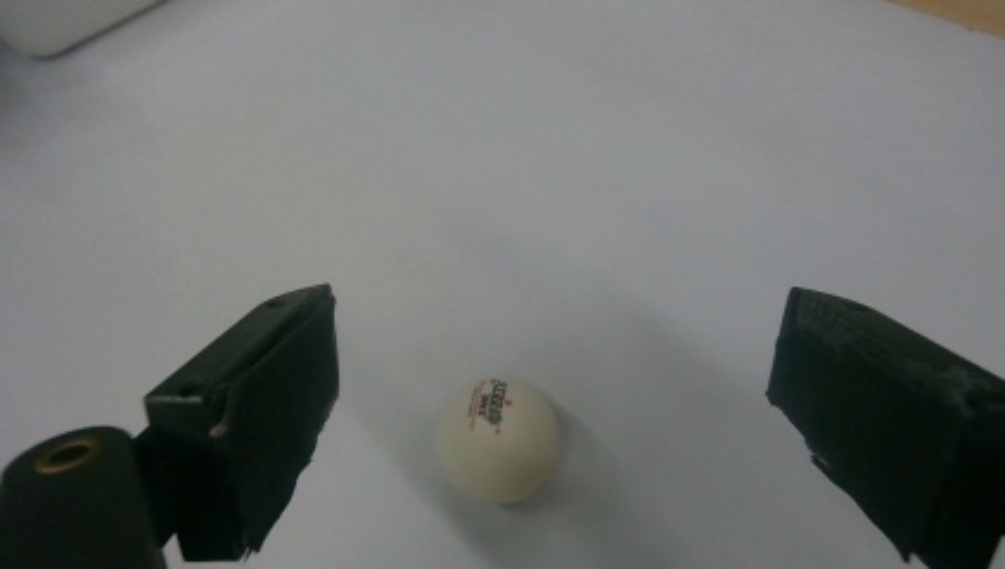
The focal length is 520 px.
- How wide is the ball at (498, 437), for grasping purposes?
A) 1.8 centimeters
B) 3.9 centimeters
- B
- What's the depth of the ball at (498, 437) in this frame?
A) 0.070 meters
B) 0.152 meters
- B
